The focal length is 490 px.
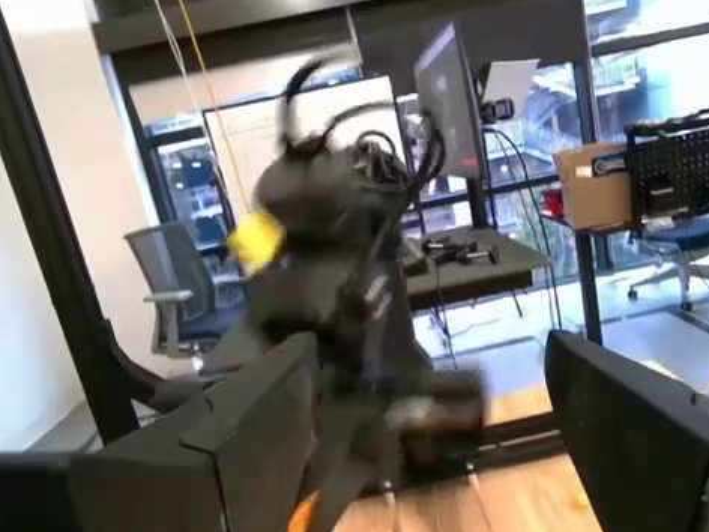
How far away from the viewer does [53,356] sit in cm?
331.7

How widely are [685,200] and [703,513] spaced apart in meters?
2.424

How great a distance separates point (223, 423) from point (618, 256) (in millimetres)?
3711

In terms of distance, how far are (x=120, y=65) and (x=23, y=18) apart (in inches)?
21.45

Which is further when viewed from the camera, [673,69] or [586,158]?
[673,69]

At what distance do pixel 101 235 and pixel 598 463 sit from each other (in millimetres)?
3617

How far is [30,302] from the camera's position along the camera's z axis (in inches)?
124.61

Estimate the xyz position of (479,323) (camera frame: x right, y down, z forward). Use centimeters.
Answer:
(86.5, 39.7, 328.5)

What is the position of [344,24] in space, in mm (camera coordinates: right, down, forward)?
(-59, -1601, 3237)

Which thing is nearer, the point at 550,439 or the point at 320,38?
the point at 550,439

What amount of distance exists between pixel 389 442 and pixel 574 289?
11.181ft

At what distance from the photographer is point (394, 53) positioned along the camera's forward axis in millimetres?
3280

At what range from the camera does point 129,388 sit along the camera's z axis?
60.1 cm

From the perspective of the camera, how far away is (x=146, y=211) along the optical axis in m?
3.348

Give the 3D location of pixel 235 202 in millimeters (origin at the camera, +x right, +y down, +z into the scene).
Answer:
(-759, -410, 3199)

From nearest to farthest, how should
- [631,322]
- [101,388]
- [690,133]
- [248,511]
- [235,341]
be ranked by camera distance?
1. [248,511]
2. [101,388]
3. [235,341]
4. [690,133]
5. [631,322]

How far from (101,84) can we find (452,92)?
2928 mm

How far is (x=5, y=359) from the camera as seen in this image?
9.645 ft

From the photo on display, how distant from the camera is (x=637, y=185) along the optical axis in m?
2.001

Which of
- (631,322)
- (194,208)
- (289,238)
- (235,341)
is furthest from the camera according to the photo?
(194,208)

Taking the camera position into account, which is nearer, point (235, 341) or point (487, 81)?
point (235, 341)

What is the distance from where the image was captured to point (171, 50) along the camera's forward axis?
3336 millimetres

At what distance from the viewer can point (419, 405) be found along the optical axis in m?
0.255
